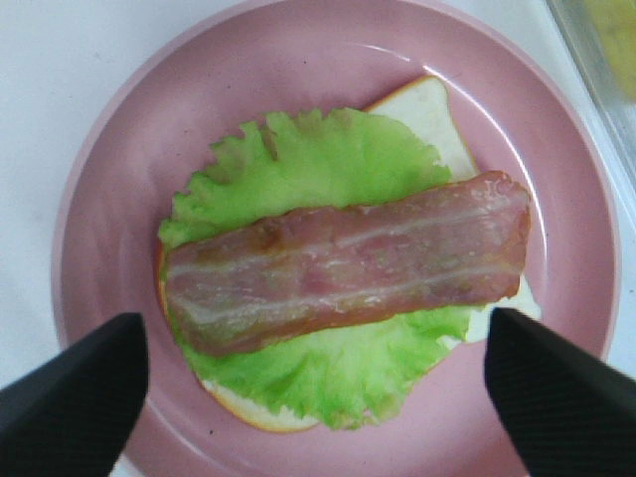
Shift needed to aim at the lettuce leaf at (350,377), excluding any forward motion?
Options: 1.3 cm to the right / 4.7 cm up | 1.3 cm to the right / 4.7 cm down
1.3 cm to the right / 4.7 cm down

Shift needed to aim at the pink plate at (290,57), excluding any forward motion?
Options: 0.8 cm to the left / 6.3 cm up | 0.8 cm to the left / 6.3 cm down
0.8 cm to the left / 6.3 cm up

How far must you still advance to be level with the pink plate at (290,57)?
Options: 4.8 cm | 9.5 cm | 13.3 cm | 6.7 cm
9.5 cm

